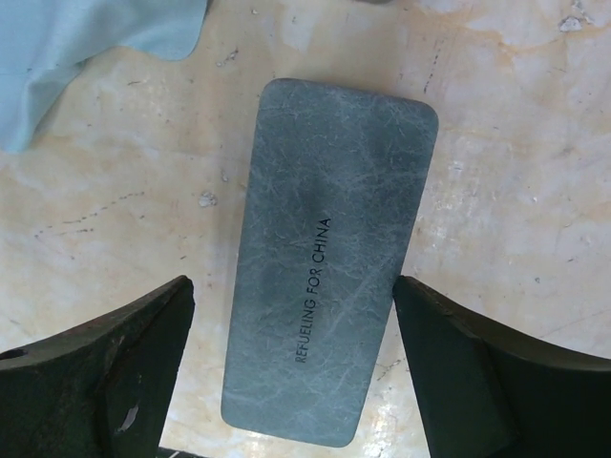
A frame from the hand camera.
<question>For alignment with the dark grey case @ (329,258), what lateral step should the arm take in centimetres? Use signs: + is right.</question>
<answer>1.3</answer>
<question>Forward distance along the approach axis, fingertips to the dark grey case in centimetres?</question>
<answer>0.7</answer>
